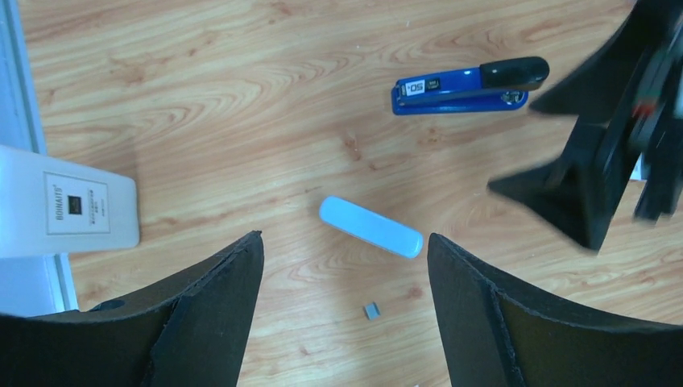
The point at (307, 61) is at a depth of 0.39 m.
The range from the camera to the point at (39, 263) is 0.37 m.
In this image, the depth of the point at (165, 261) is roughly 0.37 m.
